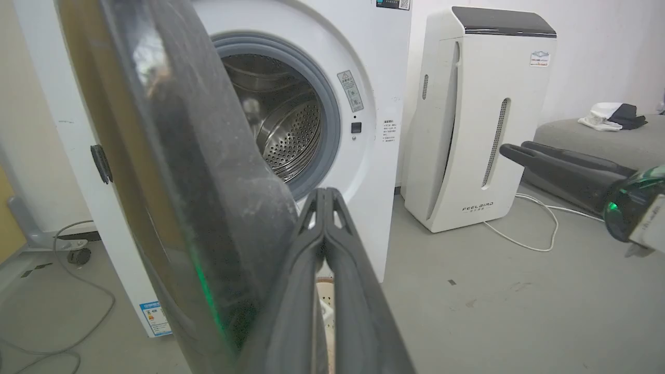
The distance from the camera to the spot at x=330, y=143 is 52.6 centimetres.
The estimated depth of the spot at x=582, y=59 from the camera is 117.4 centimetres.
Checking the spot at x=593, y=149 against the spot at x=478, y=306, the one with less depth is the spot at x=478, y=306.
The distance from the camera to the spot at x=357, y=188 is 57.0 centimetres.
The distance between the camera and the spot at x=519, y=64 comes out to 73.7 centimetres.
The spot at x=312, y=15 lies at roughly 42.1 centimetres from the camera.
